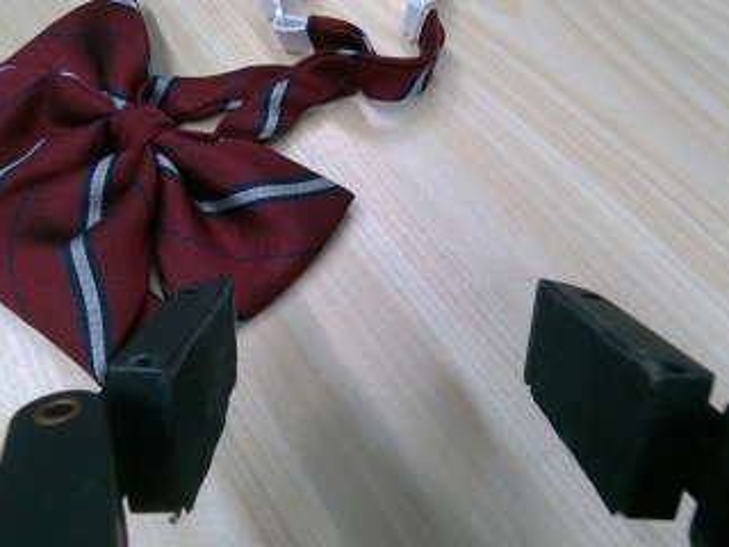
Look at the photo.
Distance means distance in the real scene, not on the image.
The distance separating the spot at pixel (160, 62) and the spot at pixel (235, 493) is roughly 144 millimetres.
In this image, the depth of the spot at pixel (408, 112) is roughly 164 millimetres.
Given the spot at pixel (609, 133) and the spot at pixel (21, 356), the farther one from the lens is the spot at pixel (609, 133).
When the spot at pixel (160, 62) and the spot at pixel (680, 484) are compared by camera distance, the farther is the spot at pixel (160, 62).
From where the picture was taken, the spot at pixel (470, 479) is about 125 millimetres away.
